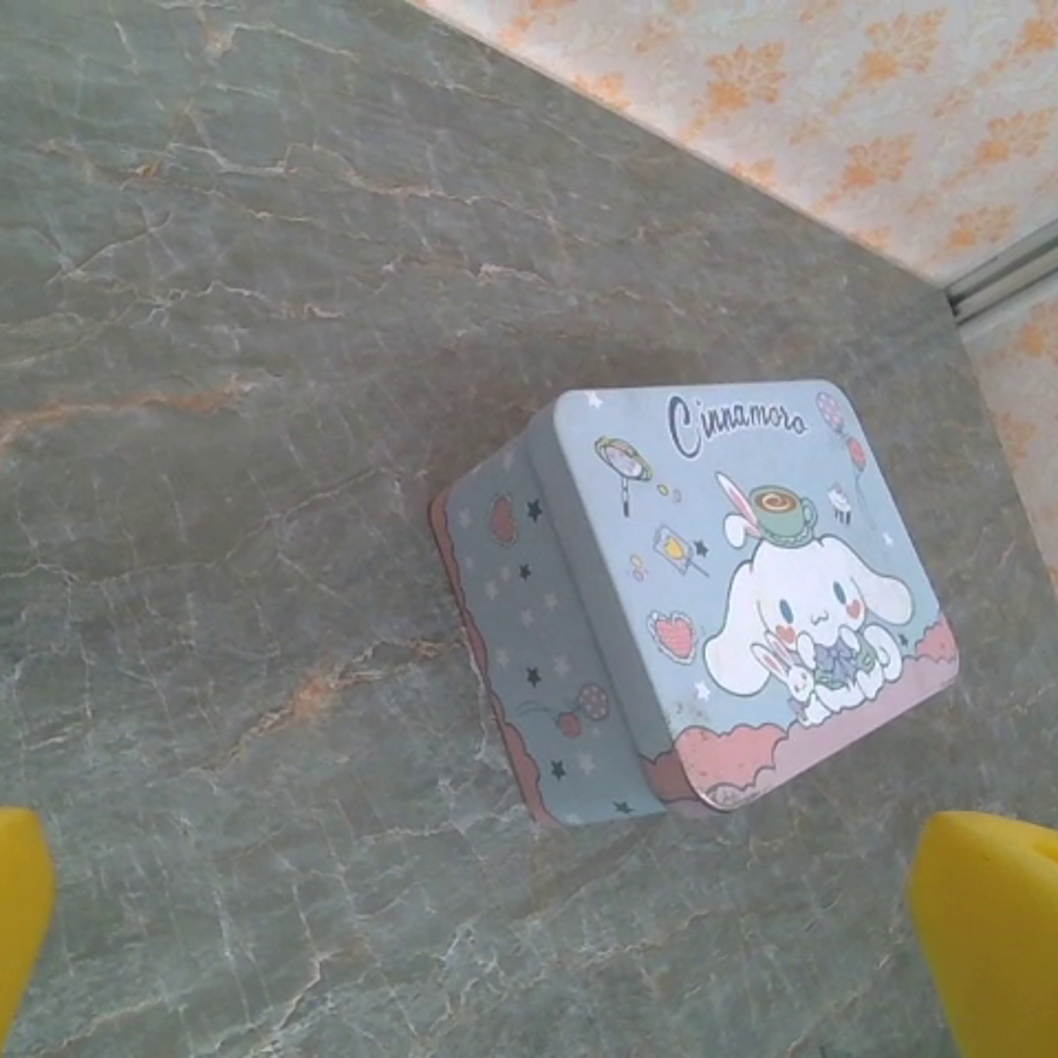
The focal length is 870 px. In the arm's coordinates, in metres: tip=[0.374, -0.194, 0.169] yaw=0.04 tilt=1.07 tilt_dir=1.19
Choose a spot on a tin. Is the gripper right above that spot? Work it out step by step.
Tin: at (702, 594)
Where the gripper would land: (102, 919)
Offset right in the picture ≈ 0.138 m
Offset up in the picture ≈ 0.090 m
Picture right, in the arm's axes = (cos(yaw), sin(yaw)) = (cos(0.04), sin(0.04)) = (0.999, 0.040)
Picture up, in the arm's axes = (-sin(yaw), cos(yaw)) = (-0.040, 0.999)
Move = offset right · picture right + offset up · picture up = 0.138 · (0.999, 0.040) + 0.090 · (-0.040, 0.999) = (0.134, 0.095) m
New position = tip + move = (0.374, -0.194) + (0.134, 0.095) = (0.508, -0.099) m
Length of the move = √(0.134² + 0.095²) = 0.164 m
Lined up (within 0.02 m)? 0.164 ≥ 0.02, so no
